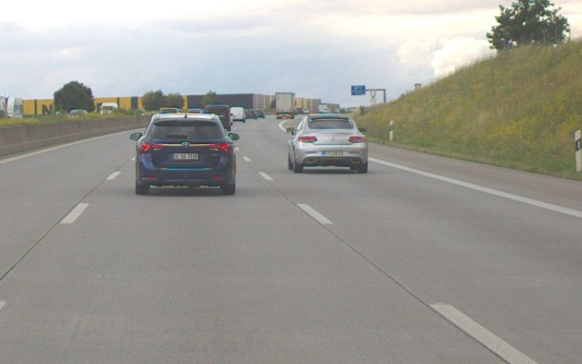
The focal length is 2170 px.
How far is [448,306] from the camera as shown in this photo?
1662 centimetres

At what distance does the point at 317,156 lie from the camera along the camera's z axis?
50995 mm

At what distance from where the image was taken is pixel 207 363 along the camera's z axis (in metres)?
12.8

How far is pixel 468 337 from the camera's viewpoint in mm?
14523

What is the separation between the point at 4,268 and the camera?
20.1m

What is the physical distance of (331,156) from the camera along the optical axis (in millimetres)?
50248

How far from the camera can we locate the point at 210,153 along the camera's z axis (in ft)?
119

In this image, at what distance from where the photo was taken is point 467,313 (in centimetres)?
1607
